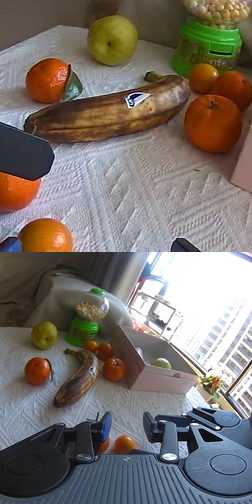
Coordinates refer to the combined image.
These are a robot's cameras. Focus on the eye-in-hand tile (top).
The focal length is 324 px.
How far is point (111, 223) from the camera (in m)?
0.201
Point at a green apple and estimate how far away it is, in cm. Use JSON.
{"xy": [112, 39], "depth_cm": 34.3}
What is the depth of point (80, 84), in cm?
30.6
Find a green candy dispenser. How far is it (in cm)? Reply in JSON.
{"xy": [215, 17], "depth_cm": 30.4}
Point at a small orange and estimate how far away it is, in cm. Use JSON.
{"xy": [46, 245], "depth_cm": 16.4}
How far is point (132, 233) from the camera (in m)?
0.196
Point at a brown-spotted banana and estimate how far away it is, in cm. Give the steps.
Position in the image: (113, 115)
Endpoints: (102, 94), (115, 137)
Apparent span = √((115 - 102)² + (137 - 94)²) = 45 px
True span ≈ 3.5 cm
Distance from the camera = focal length · true span / apparent span = 324 · 3.5 / 45 = 25.2 cm
